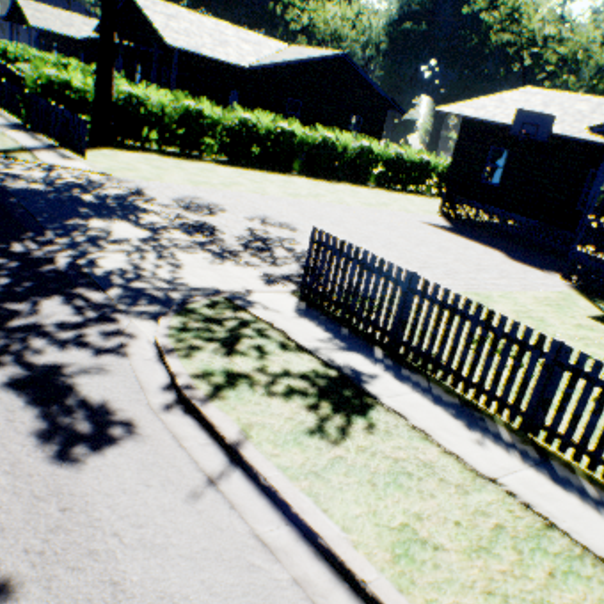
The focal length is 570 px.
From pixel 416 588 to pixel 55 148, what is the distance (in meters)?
19.9

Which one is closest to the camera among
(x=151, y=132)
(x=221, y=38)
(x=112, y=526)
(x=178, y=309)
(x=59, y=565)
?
(x=59, y=565)

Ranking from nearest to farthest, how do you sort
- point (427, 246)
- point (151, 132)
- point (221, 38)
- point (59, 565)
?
point (59, 565) < point (427, 246) < point (151, 132) < point (221, 38)

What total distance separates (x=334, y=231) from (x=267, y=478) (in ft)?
42.9

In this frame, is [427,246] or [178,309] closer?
[178,309]

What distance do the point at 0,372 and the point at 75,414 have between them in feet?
3.40

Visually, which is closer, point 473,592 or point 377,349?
point 473,592

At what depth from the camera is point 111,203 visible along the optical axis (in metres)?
14.3

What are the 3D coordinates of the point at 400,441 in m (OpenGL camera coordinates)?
(1.06, -1.49, -5.85)

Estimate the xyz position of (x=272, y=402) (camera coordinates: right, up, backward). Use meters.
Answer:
(-0.30, -1.11, -6.18)

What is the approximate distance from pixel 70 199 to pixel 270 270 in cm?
515

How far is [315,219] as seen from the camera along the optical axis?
18676mm

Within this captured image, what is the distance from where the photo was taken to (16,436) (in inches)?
198

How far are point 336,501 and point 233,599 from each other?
1287 mm

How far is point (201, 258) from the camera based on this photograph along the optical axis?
11.4 meters

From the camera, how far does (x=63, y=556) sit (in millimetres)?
3825

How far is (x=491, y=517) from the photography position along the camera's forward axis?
15.8 ft

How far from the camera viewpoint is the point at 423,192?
124 ft

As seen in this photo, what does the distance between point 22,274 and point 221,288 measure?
2.85 m

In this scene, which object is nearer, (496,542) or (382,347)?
(496,542)

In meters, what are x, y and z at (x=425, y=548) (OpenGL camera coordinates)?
(0.99, -1.97, -4.29)

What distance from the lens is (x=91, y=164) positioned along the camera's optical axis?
18.8 meters

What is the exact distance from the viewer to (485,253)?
64.6ft
